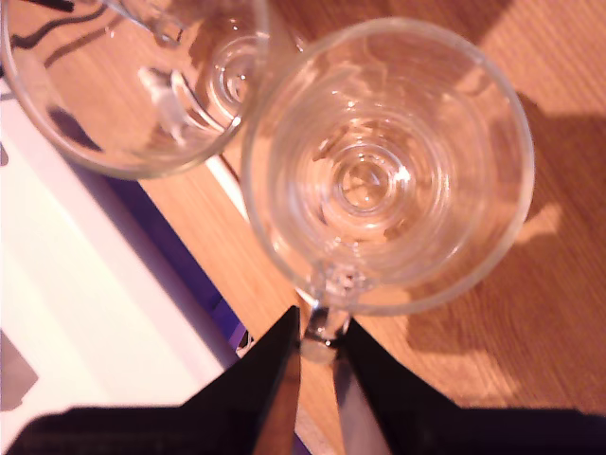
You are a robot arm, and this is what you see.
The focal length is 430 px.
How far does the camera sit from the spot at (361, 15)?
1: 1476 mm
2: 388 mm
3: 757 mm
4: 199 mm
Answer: 4
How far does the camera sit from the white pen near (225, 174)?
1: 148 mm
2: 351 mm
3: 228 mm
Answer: 3
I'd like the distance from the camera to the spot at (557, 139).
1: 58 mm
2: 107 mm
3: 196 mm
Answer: 3
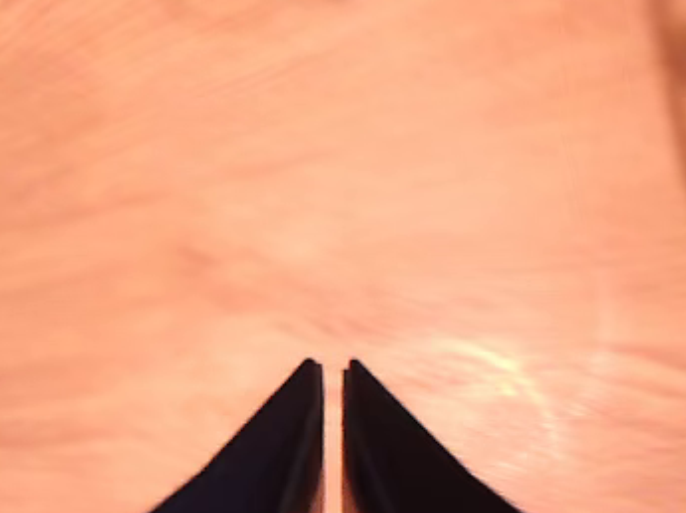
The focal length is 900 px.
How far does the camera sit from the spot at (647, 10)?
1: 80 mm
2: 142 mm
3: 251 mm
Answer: 3
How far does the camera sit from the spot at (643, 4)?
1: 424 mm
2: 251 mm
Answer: 2
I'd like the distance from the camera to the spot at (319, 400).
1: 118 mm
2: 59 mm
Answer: 1
